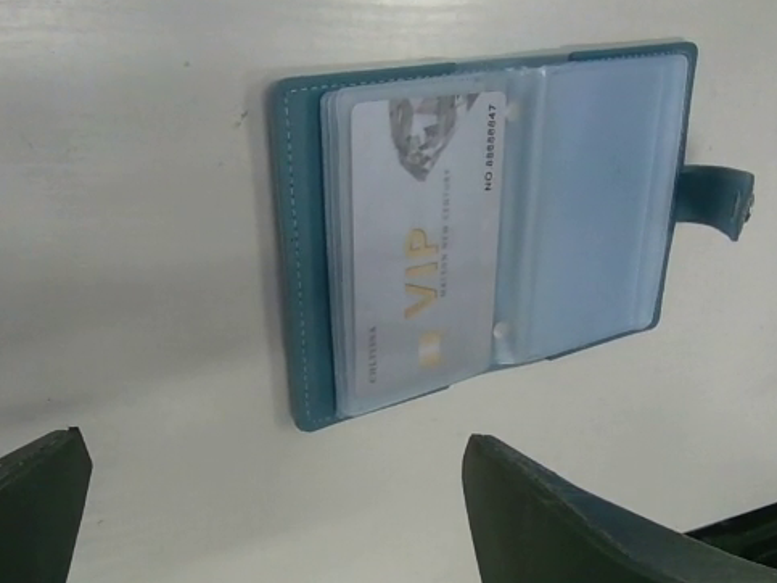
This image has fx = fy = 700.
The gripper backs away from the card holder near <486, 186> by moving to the left.
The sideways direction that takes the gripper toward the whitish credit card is right.
